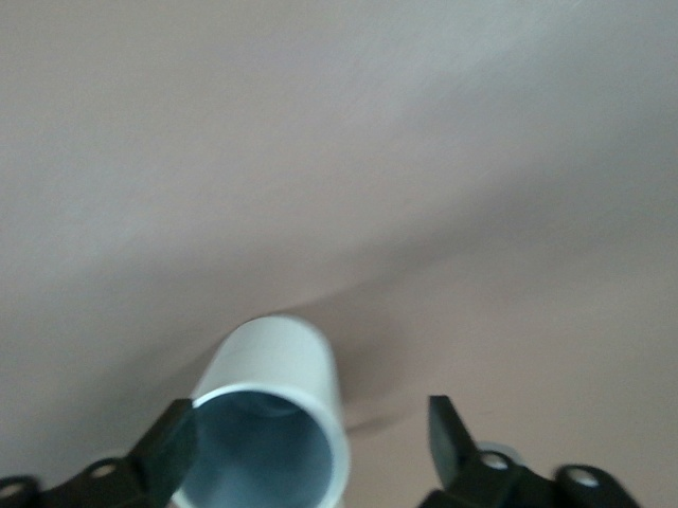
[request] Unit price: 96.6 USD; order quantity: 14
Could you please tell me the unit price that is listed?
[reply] 96.6 USD
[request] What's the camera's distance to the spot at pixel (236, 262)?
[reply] 26.2 centimeters
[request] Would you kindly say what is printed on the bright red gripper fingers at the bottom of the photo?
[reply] The gripper fingers are actually black rather than red, and no printing can be seen on them.
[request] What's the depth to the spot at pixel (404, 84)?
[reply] 24.7 centimeters
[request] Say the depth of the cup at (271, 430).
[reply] 25.1 centimeters
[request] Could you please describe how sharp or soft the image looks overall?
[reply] The image looks rather soft and slightly grainy, without much crisp detail.
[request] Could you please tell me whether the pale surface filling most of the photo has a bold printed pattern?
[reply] No, it looks plain, with only soft shadows and gentle shading across it.
